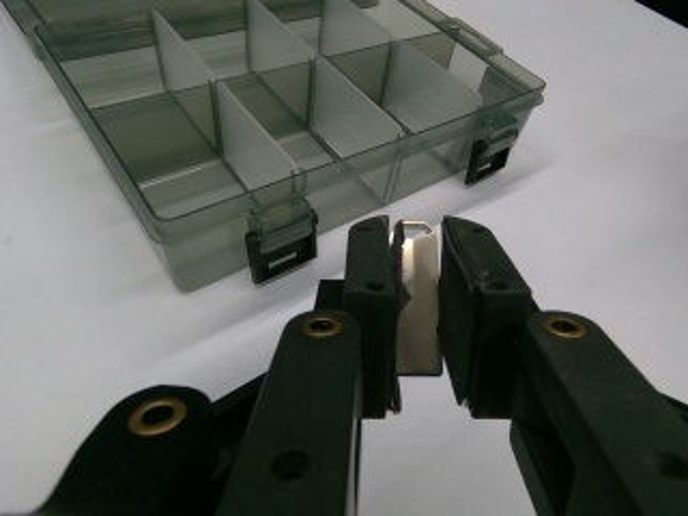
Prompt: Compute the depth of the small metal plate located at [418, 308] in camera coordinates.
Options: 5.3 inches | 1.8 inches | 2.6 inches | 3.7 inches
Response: 3.7 inches

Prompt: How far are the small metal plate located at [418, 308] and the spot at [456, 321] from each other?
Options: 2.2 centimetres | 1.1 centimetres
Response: 1.1 centimetres

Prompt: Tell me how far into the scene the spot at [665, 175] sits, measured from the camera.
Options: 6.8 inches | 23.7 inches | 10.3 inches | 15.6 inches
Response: 10.3 inches

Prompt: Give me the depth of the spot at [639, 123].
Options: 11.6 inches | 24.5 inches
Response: 11.6 inches

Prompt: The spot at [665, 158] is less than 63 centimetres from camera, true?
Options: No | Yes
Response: Yes

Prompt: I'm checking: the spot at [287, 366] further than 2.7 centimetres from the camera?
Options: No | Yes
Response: Yes

